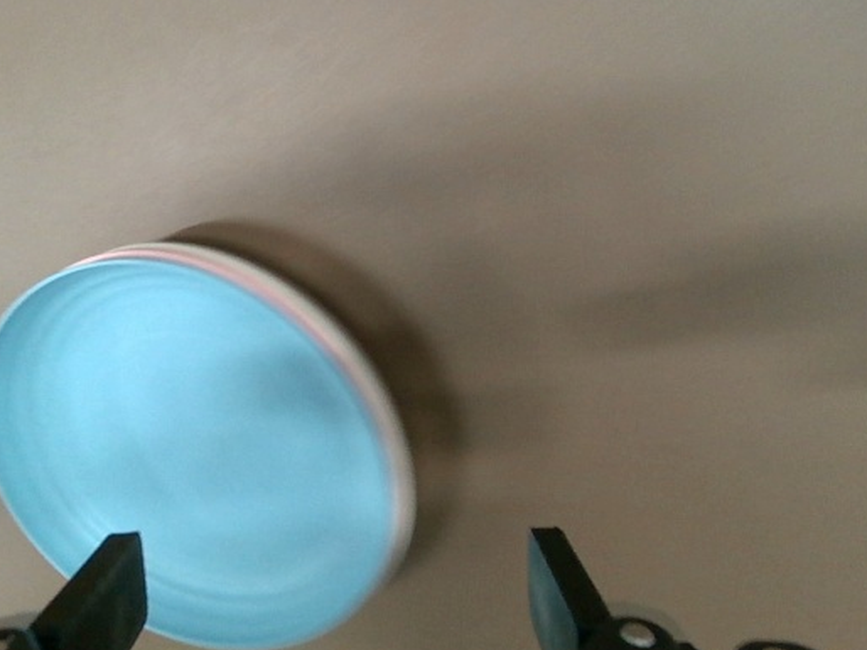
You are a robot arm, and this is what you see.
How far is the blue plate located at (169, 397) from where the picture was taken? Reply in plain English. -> Along the camera's viewing axis, the blue plate located at (169, 397) is 11.6 in out.
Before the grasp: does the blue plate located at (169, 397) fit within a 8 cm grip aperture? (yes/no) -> no
